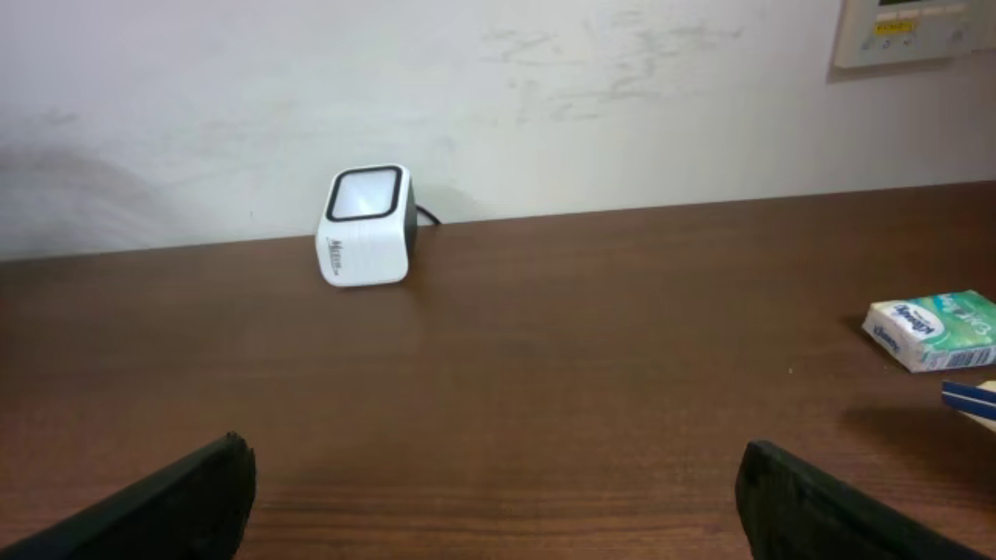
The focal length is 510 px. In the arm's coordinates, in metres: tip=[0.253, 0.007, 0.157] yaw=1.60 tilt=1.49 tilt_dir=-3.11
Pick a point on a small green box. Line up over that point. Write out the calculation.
Small green box: at (934, 330)
Spot straight below the gripper: below the picture
Gap right in the picture ≈ 0.272 m
Gap up in the picture ≈ 0.203 m
Picture right, in the arm's axes = (cos(yaw), sin(yaw)) = (cos(1.60), sin(1.60)) = (-0.029, 1.000)
Picture up, in the arm's axes = (-sin(yaw), cos(yaw)) = (-1.000, -0.029)
Move = gap right × picture right + gap up × picture up = 0.272 × (-0.029, 1.000) + 0.203 × (-1.000, -0.029) = (-0.211, 0.266) m
New position = tip + move = (0.253, 0.007) + (-0.211, 0.266) = (0.042, 0.273) m
Distance to move = √((-0.211)² + 0.266²) = 0.340 m
Already lined up (within 0.02 m)? 0.340 ≥ 0.02, so no
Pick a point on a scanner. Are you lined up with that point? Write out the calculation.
Scanner: at (369, 226)
Spot straight below the gripper: below the picture
Gap right in the picture ≈ -0.135 m
Gap up in the picture ≈ 0.389 m
Picture right, in the arm's axes = (cos(yaw), sin(yaw)) = (cos(1.60), sin(1.60)) = (-0.029, 1.000)
Picture up, in the arm's axes = (-sin(yaw), cos(yaw)) = (-1.000, -0.029)
Move = gap right × picture right + gap up × picture up = -0.135 × (-0.029, 1.000) + 0.389 × (-1.000, -0.029) = (-0.385, -0.146) m
New position = tip + move = (0.253, 0.007) + (-0.385, -0.146) = (-0.132, -0.139) m
Distance to move = √((-0.385)² + (-0.146)²) = 0.412 m
Lined up (within 0.02 m)? 0.412 ≥ 0.02, so no
